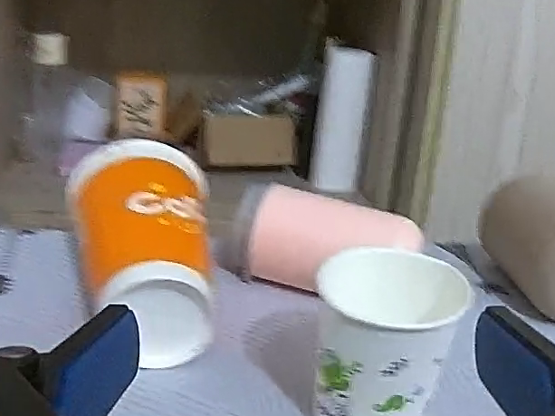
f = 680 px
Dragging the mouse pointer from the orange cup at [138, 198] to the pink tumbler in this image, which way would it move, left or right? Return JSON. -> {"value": "right"}
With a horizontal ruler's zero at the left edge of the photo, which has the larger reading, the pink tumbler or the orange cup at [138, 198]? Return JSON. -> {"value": "the pink tumbler"}
